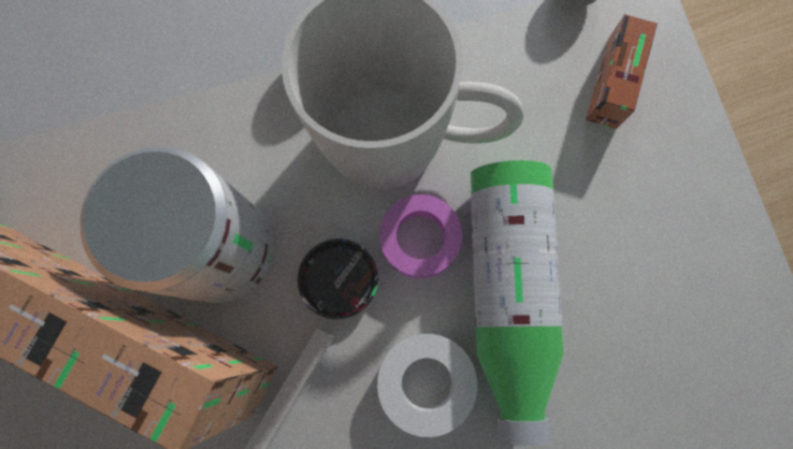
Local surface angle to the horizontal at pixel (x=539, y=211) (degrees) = 27
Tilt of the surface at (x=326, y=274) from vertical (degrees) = 90
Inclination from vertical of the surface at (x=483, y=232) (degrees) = 36
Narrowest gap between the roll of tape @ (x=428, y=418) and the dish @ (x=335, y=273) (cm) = 3.1
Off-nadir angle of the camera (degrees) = 11
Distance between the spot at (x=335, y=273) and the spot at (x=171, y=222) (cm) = 12.7
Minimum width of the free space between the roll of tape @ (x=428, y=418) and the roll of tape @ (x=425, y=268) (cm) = 3.6
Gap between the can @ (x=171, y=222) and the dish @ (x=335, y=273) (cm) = 2.1
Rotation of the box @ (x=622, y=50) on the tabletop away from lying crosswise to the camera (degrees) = 72
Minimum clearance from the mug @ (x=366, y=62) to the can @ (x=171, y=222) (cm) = 5.2
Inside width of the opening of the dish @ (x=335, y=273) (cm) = 4.9
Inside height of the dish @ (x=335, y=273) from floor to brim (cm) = 0.8
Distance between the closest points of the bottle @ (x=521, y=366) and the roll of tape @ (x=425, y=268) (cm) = 0.7
